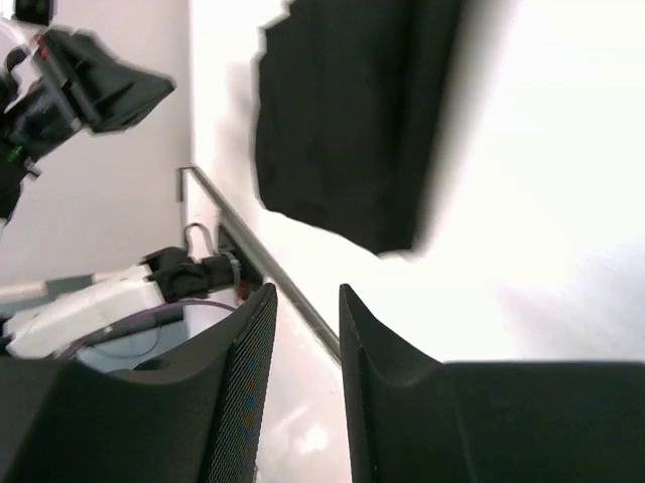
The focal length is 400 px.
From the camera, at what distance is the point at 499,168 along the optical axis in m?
0.264

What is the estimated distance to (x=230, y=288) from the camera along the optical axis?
68.2cm

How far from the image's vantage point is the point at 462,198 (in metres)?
0.292

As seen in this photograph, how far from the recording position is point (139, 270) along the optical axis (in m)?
0.609

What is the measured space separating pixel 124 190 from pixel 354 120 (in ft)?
2.343

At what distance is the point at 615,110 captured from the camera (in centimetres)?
20.5

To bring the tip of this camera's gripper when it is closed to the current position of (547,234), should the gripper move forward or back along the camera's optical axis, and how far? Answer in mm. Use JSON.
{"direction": "forward", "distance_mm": 96}

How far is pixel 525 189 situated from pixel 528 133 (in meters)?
0.035

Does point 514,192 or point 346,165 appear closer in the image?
point 514,192

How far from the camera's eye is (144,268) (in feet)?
2.006

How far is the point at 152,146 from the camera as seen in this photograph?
833 mm

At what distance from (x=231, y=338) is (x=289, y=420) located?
0.599m

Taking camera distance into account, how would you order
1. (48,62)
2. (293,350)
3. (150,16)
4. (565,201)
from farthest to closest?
(150,16), (293,350), (48,62), (565,201)

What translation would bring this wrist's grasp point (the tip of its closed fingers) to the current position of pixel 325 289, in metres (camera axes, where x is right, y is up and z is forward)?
(0.011, -0.035, 0.326)

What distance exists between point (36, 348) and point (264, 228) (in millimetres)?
350

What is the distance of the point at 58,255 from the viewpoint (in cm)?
84.5

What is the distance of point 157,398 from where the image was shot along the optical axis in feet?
0.146

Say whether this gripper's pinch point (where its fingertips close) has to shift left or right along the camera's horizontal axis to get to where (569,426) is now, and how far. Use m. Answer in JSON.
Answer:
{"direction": "right", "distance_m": 0.026}

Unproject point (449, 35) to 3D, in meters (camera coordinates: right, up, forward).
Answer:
(0.085, 0.139, 0.258)

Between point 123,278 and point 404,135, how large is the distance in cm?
49.4

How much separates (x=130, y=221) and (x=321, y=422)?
0.636 m

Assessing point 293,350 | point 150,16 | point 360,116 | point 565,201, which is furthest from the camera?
point 150,16

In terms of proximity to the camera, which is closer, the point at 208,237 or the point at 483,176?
the point at 483,176

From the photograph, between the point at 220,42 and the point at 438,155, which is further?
the point at 220,42

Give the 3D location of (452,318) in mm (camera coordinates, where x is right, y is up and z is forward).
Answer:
(107, -59, 323)

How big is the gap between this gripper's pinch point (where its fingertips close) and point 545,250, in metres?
0.180

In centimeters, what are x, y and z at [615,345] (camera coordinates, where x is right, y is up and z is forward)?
(17.1, -5.8, 22.7)
